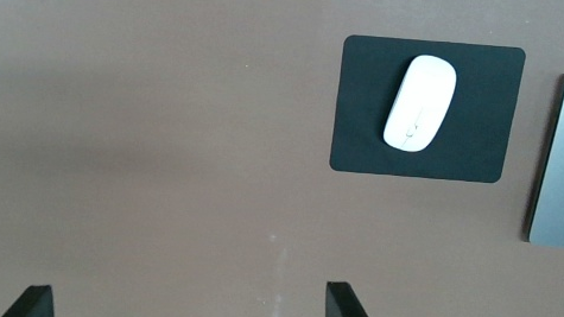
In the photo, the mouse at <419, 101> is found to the right of the gripper.
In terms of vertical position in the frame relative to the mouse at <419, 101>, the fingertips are further down.
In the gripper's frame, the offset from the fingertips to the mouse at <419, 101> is 23.1 cm right, 5.0 cm up and 35.3 cm forward.
